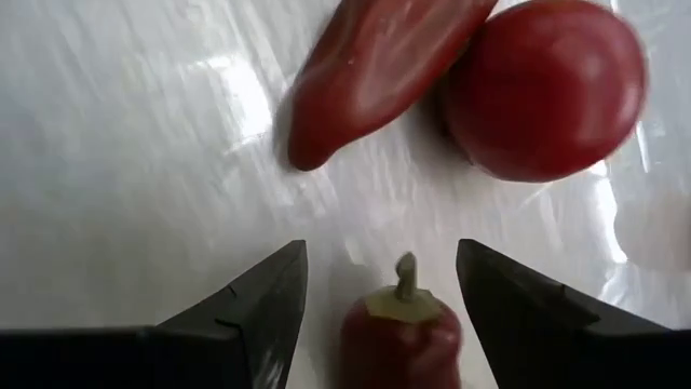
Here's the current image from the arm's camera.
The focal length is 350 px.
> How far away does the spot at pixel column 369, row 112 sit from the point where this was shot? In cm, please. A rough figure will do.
11 cm
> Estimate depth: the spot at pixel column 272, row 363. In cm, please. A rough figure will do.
7 cm
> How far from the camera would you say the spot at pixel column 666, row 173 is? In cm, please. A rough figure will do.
26 cm
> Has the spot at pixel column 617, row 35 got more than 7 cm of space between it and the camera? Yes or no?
yes
